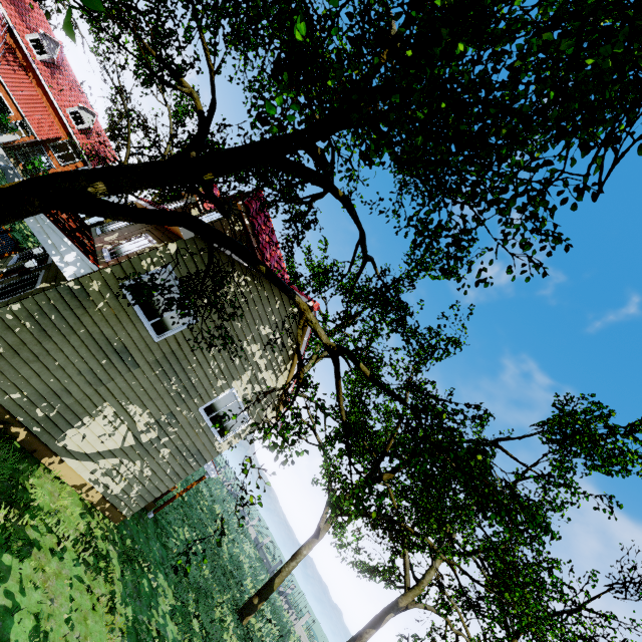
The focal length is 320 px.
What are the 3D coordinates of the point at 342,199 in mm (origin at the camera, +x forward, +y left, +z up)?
(6898, -463, 2619)

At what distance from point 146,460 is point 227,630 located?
11.1 m

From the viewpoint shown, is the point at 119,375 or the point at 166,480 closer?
the point at 119,375

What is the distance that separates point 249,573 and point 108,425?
81.9ft

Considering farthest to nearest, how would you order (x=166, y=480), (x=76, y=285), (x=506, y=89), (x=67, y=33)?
(x=166, y=480) → (x=76, y=285) → (x=506, y=89) → (x=67, y=33)

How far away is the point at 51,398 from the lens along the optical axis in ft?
28.3

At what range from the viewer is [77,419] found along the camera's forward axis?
9.19 m

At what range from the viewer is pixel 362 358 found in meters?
37.1

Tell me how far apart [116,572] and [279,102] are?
12716 mm

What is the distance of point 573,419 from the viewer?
14.5m

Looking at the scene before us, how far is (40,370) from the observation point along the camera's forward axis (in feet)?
27.1

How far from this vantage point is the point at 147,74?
31.3 feet

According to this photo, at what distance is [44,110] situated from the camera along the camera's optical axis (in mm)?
32625

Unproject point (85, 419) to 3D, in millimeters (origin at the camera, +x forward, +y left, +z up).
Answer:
(9297, 6813, -2862)

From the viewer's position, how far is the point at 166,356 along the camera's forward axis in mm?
10000

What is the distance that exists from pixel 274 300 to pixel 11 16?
1662 inches

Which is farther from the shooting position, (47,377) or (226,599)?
(226,599)

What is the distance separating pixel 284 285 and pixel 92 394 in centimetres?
768

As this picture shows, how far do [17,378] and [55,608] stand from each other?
5.18m

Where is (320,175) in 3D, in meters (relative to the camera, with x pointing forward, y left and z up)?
(6.17, 0.01, 2.80)

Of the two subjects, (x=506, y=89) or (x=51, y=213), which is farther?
(x=51, y=213)

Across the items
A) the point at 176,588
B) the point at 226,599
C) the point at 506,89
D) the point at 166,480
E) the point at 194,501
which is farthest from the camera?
the point at 194,501

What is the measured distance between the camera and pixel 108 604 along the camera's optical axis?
26.9 feet
